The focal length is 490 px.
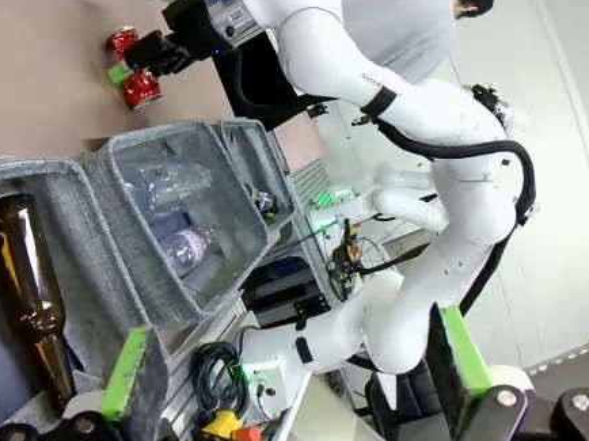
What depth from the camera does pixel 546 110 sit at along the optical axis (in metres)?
3.10

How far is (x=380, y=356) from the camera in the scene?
3.068 ft

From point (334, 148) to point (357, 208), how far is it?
1563mm

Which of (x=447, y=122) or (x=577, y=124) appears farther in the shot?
(x=577, y=124)

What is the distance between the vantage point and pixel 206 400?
856 mm

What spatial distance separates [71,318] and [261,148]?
2.245ft

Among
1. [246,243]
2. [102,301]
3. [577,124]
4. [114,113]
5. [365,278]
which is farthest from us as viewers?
[577,124]

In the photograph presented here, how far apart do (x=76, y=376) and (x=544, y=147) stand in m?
3.48

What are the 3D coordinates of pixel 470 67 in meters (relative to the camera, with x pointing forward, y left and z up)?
(3.145, -1.232, 1.054)

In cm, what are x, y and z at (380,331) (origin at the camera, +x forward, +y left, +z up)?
(92.7, -16.8, -21.7)

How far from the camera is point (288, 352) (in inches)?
39.32

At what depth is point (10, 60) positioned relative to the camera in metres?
0.47

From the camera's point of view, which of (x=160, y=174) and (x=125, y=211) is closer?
(x=125, y=211)

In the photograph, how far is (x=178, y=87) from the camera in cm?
90.7

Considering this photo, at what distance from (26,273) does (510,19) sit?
3427 millimetres

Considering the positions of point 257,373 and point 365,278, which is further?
point 365,278

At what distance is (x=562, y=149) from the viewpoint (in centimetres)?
315.1

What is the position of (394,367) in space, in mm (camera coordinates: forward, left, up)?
(930, -199, -291)

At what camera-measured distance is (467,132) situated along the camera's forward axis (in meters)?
0.65

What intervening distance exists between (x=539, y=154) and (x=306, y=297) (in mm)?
2160

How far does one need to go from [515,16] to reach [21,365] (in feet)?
11.41

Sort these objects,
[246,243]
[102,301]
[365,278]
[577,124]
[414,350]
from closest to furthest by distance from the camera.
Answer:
[102,301]
[246,243]
[414,350]
[365,278]
[577,124]

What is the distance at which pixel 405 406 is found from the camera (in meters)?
2.84
